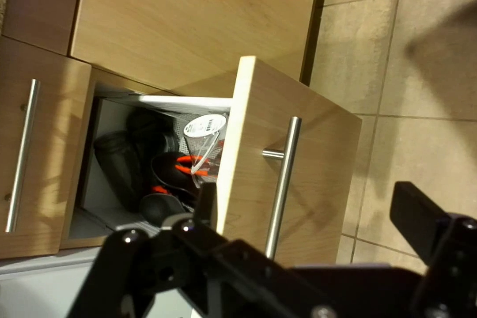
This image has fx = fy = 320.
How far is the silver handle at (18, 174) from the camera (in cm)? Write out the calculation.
Real size ≈ 20.7 cm
Edge pixels: (9, 232), (35, 79)
Apparent size = √((35 − 9)² + (232 − 79)²) = 155 px
Distance = focal length × real size / apparent size = 320 × 20.7 / 155 = 42.7 cm
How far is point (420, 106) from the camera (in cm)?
92.0
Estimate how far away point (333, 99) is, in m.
1.061
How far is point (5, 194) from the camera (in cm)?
44.8
